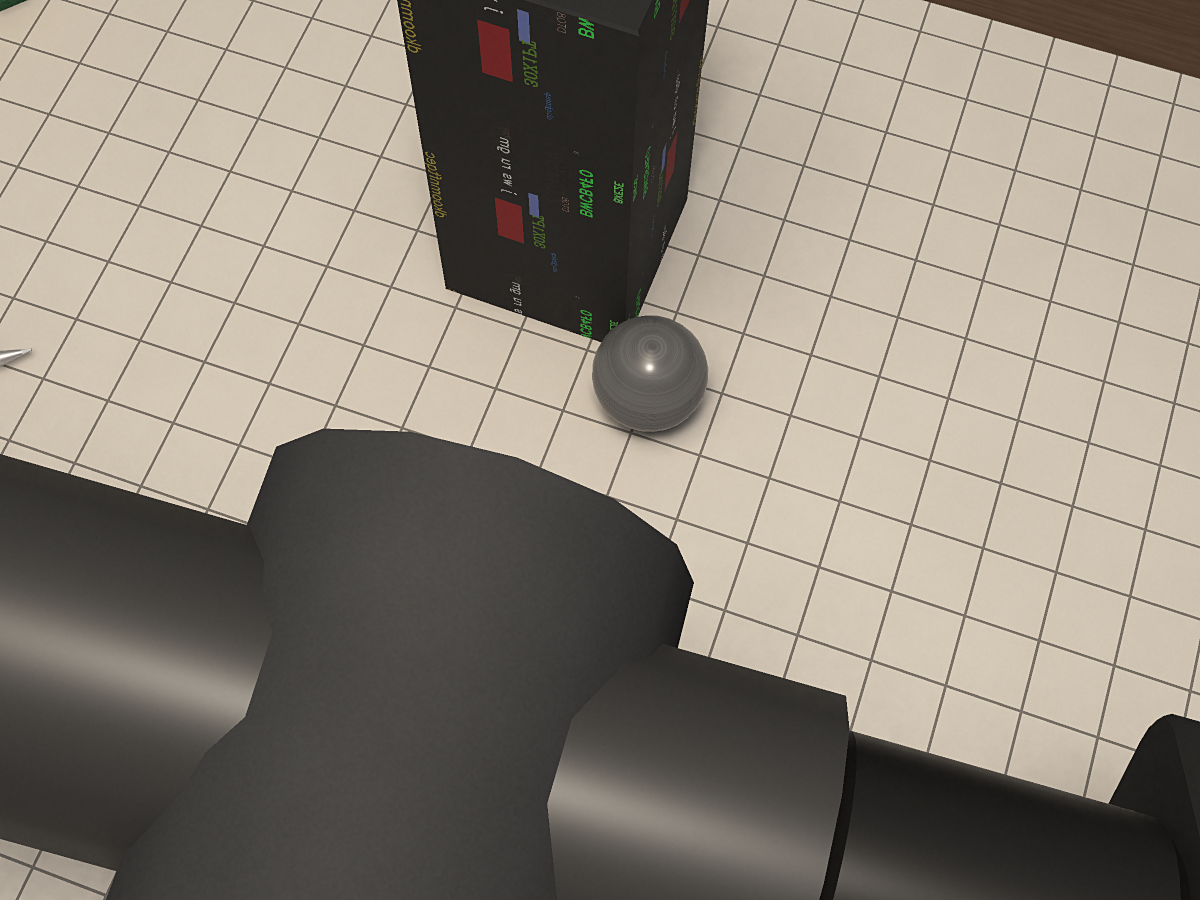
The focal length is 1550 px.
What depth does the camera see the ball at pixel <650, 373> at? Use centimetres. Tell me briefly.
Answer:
51.0 cm or so.
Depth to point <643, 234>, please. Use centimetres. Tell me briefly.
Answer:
Maybe 50.8 cm.
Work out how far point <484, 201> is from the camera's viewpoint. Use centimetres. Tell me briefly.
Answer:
49.7 cm or so.
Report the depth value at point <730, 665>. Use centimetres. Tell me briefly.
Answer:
I'd say 26.7 cm.
